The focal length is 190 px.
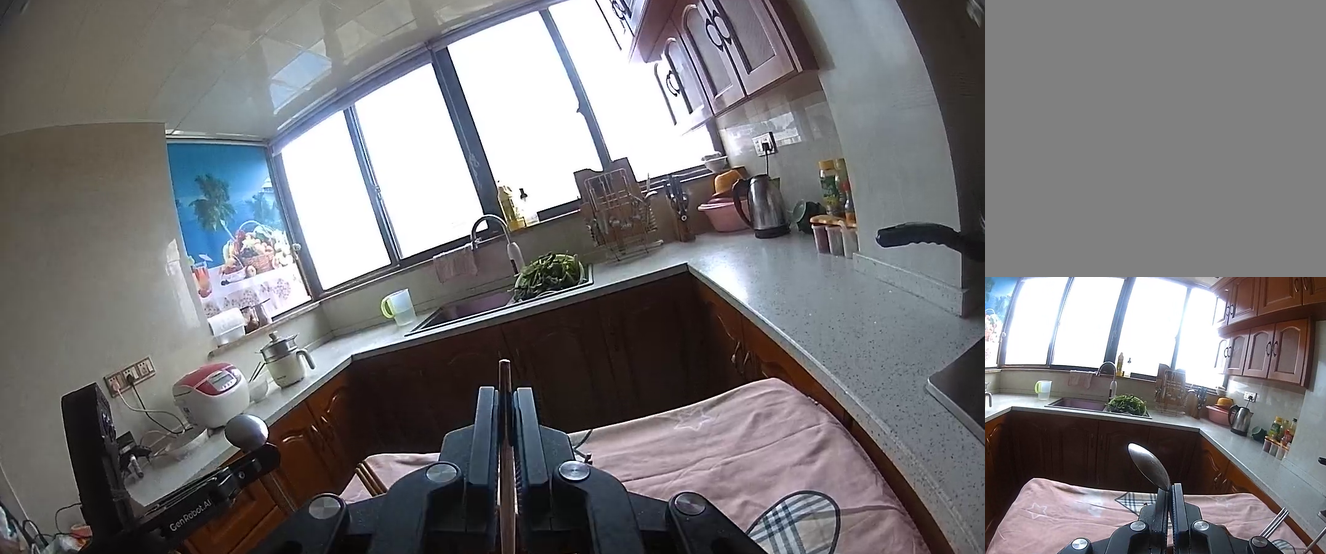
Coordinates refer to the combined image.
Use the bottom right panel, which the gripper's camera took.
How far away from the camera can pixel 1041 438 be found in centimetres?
115.2

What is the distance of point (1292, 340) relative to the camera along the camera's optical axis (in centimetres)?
82.4

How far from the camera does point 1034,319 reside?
61.57 inches

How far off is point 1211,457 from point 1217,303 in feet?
5.008

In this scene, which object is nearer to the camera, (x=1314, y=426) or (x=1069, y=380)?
(x=1314, y=426)

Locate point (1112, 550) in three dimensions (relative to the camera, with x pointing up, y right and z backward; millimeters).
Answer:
(-50, -18, -57)

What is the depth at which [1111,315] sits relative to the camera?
1728 mm

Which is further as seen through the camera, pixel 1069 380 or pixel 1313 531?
pixel 1069 380

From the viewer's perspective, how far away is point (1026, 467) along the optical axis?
116.4 cm

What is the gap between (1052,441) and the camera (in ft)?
3.847

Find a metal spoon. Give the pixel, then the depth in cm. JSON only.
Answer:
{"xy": [1150, 465], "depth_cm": 10.2}

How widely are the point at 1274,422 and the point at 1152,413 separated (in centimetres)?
94.8

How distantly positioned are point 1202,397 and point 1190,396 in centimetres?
10.7

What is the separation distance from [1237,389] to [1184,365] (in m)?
0.602

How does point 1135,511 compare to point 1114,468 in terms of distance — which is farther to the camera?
point 1114,468

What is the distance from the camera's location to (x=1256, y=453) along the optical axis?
0.972m

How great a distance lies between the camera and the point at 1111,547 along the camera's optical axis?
0.191ft

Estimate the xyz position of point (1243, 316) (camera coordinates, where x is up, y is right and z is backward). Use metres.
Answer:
(0.758, 0.623, -1.162)
